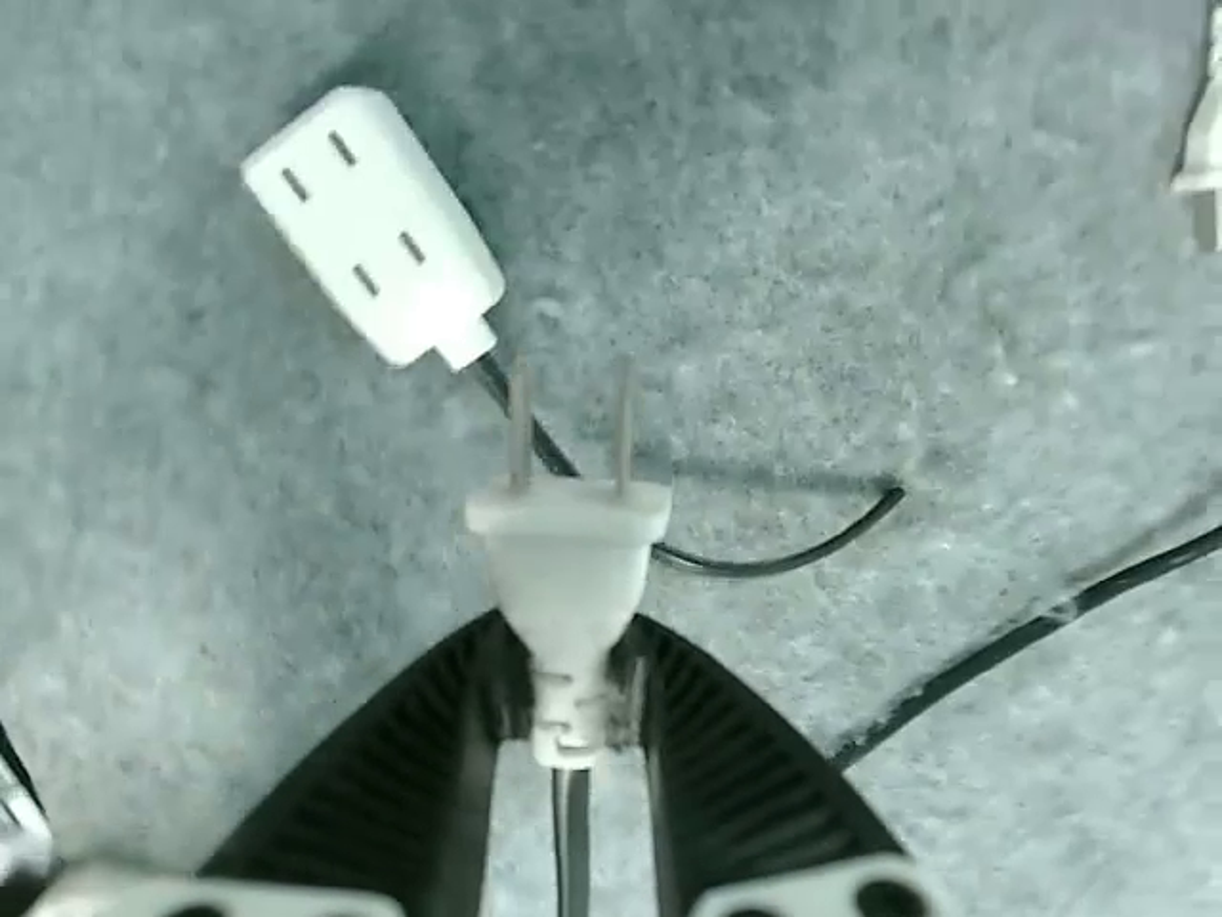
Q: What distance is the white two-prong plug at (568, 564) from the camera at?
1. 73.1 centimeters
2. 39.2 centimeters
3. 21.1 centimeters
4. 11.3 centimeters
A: 4
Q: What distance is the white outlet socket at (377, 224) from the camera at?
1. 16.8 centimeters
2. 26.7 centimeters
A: 1
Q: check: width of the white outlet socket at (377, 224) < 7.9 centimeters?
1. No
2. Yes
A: 2
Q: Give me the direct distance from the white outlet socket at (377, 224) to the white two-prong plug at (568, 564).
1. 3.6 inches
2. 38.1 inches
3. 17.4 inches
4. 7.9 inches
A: 1
